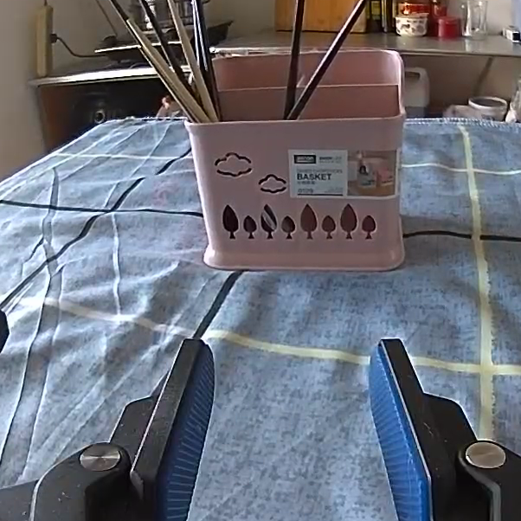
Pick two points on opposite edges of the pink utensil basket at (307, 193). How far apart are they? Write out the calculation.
Physical size ≈ 13.9 cm
Edge pixels: (194, 160), (399, 160)
Size in the image = 399 − 194 = 205 px
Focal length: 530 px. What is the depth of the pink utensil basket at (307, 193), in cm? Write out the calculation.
Distance = focal length × physical size / size in the image = 530 × 13.9 / 205 = 35.9 cm
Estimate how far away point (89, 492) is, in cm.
6.8
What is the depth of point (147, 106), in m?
1.646
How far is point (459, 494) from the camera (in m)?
0.073
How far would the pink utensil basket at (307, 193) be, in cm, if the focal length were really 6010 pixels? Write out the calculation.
Distance = focal length × physical size / size in the image = 6010 × 13.9 / 205 = 407.5 cm
